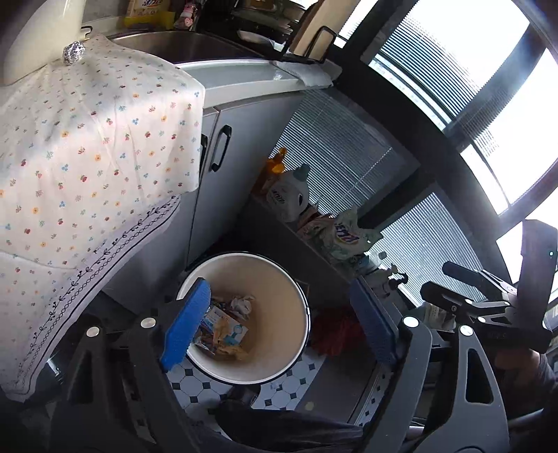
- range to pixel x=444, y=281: 75 centimetres
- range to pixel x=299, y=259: 97 centimetres
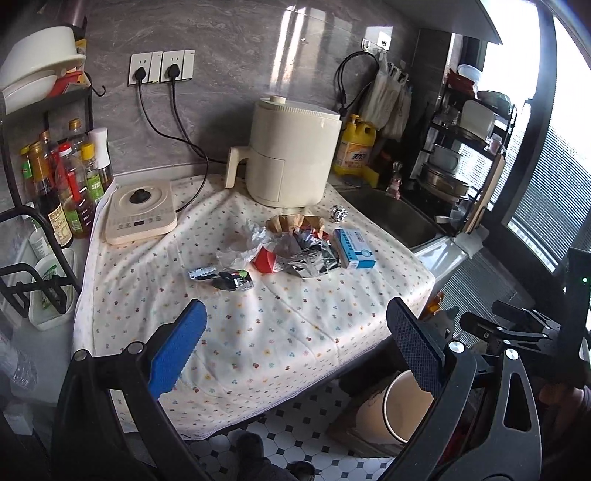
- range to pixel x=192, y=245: 41 centimetres
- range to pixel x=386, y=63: 61 centimetres
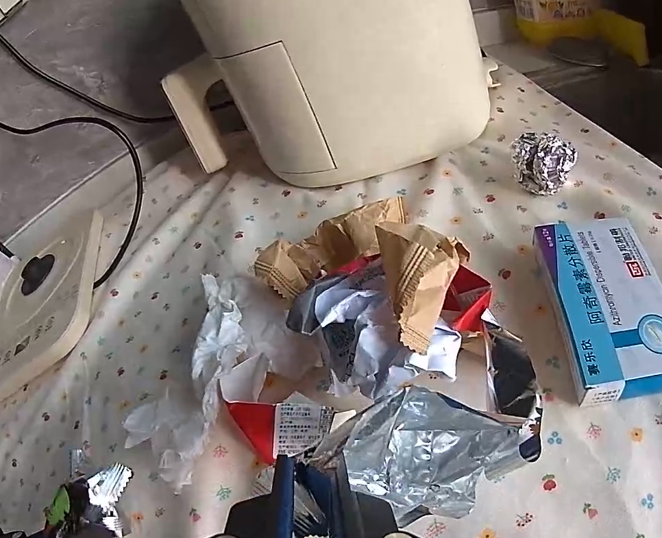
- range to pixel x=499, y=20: 47 centimetres
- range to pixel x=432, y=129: 30 centimetres
